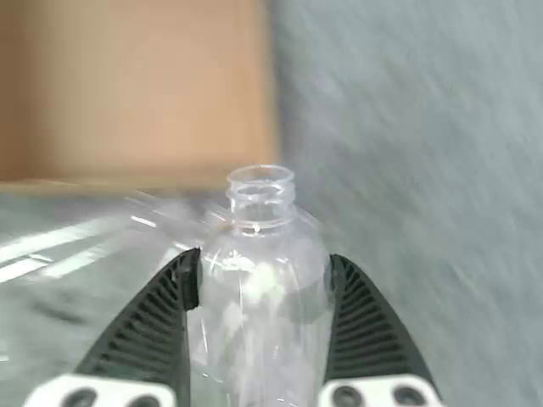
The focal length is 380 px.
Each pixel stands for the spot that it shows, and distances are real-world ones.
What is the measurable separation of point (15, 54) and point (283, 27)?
181 millimetres

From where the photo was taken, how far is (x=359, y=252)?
10.29 inches

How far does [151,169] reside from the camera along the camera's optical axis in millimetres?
263

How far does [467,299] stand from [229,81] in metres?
0.228

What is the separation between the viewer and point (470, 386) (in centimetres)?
26.6

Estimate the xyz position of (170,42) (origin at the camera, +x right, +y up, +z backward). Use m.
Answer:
(-0.076, 0.114, -0.270)

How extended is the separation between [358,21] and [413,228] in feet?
0.520

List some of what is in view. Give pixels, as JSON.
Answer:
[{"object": "clear bottle", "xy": [259, 292]}]

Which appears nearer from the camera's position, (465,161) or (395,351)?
(395,351)

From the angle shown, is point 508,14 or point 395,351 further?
point 508,14

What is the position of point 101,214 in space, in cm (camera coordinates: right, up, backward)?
(-11.4, -0.6, -24.7)

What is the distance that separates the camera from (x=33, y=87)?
0.253 meters

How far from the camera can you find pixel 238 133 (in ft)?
0.891

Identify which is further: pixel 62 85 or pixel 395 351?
pixel 62 85

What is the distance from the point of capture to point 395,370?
0.274 ft

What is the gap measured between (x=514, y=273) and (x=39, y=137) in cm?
34.1

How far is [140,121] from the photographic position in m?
0.264

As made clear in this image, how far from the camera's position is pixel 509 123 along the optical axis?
291mm
